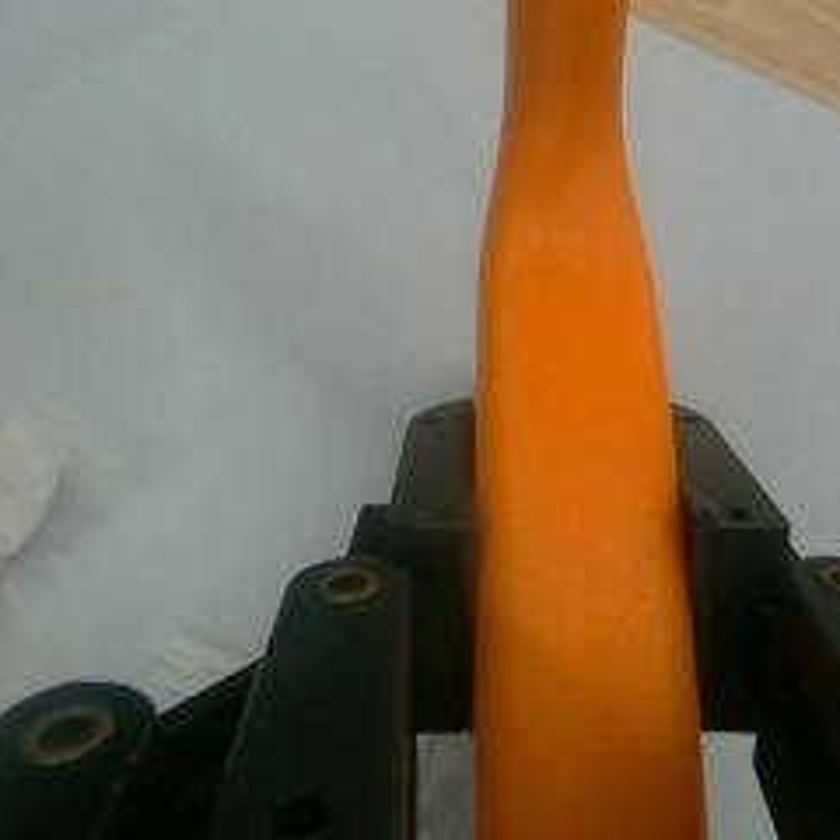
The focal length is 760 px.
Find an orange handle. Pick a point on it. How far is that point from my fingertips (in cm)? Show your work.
Where the fingertips would meet: pixel (545, 463), depth: about 11.2 cm
Orange handle: pixel (586, 680), depth: about 7.3 cm
Forward = object depth - fingertip depth = 7.3 - 11.2 = -3.9 cm
Right of the fingertips: about 0.1 cm
Down from the fingertips: about 1.9 cm
Straight-line distance = sqrt(forward^2 + right^2 + down^2) = sqrt((-3.9)^2 + 0.1^2 + 1.9^2) = 4.3 cm
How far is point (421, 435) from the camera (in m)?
0.097
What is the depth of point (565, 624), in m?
0.075
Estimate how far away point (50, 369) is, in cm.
17.9
